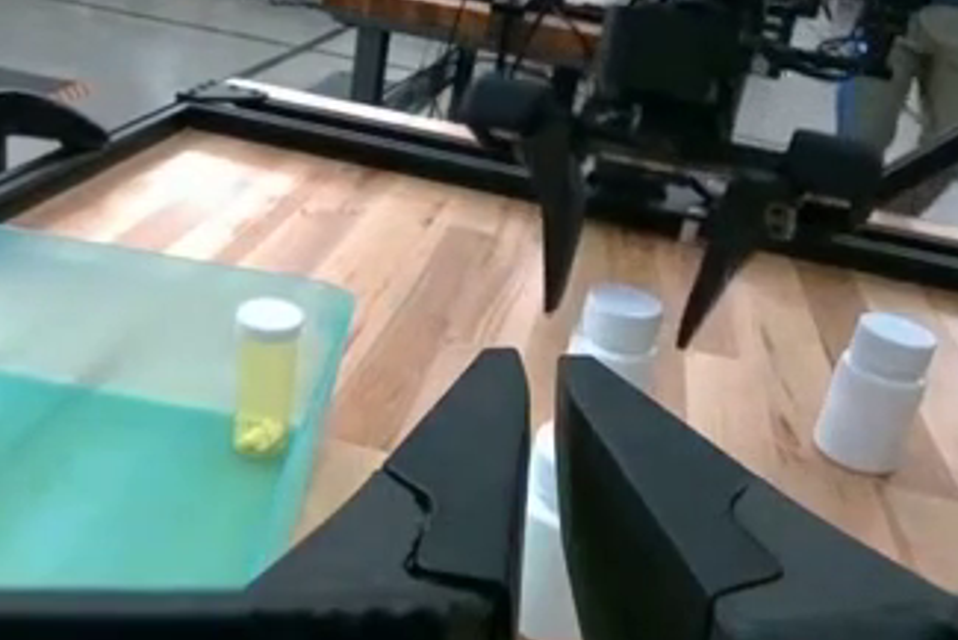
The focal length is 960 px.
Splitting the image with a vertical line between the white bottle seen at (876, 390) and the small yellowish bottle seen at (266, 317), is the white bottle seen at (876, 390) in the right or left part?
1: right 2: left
1
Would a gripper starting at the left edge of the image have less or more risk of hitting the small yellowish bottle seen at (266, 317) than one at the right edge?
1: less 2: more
2
